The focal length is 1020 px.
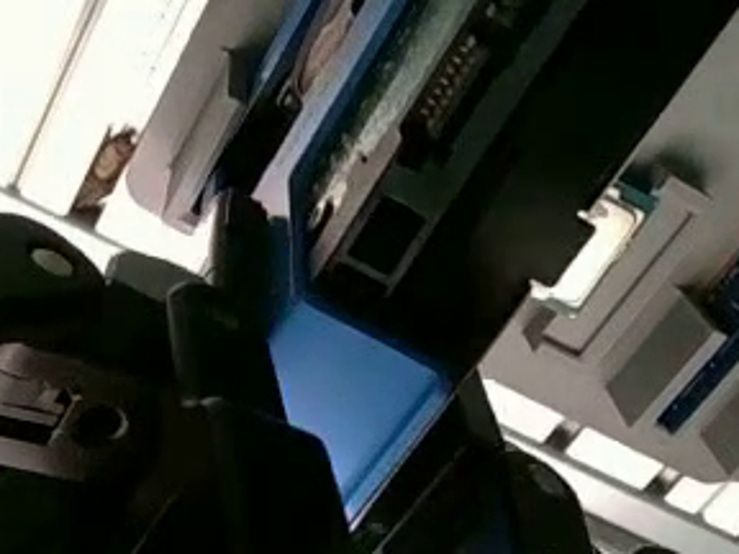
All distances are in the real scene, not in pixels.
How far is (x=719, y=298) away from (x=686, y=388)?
1.04 inches

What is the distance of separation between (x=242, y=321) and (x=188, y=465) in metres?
0.03

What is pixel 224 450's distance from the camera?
0.09 meters

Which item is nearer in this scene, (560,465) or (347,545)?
(347,545)

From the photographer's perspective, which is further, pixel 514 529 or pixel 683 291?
pixel 683 291

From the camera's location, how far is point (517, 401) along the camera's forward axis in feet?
1.02

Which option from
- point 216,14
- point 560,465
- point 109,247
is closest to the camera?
point 216,14

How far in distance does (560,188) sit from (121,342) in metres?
0.05

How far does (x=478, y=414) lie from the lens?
13.6 cm

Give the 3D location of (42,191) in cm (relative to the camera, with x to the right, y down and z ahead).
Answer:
(-8.8, -2.3, 26.9)

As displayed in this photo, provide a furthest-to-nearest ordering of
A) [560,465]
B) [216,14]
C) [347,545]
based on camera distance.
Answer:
[560,465], [216,14], [347,545]

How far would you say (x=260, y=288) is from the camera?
0.13m

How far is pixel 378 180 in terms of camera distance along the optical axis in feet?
0.37

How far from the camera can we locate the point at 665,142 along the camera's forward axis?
0.28m

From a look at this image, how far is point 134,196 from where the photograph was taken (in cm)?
26.5

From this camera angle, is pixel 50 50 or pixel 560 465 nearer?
pixel 50 50

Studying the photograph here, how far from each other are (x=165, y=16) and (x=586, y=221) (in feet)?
0.55

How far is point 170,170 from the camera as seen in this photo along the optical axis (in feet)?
0.86

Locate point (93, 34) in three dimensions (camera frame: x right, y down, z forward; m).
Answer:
(-0.069, -0.061, 0.254)

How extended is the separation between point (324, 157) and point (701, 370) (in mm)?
173

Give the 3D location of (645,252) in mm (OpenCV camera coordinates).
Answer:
(71, -6, 278)

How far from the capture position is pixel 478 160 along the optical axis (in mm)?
112

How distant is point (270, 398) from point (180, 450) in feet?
0.05
